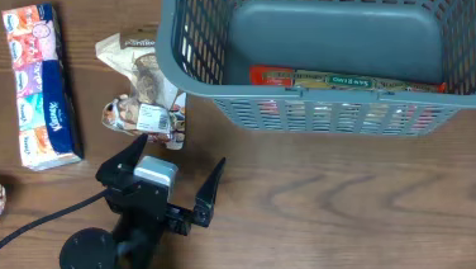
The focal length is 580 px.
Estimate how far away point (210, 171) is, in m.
0.728
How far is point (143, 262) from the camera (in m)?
0.662
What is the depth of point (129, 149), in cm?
72.0
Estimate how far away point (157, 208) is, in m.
0.678
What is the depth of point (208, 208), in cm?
69.8
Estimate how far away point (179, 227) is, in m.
0.706
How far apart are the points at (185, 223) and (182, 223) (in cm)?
0.5
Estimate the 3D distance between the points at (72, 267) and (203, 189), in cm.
17.7
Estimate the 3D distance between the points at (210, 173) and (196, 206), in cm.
4.6
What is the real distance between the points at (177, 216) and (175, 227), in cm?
4.0
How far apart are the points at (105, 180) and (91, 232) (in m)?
0.124
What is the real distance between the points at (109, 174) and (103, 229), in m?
0.106
